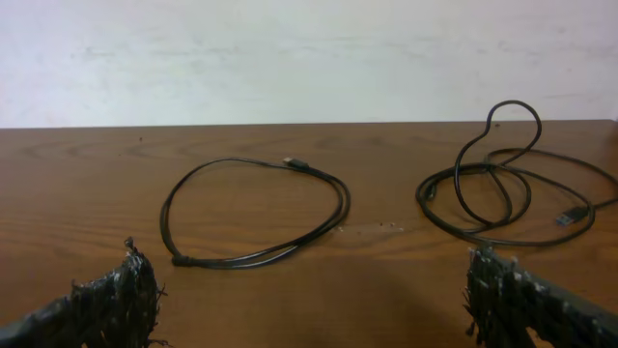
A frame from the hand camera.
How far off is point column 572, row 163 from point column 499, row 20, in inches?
10.1

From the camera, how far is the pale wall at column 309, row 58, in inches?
21.8

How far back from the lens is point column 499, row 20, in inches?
20.2

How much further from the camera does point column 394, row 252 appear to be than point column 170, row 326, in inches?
2.2

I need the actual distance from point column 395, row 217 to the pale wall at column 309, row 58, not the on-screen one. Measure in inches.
13.0

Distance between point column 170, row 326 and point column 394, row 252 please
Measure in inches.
8.7

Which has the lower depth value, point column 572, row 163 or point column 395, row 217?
point column 395, row 217

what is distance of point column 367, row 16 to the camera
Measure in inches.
20.4

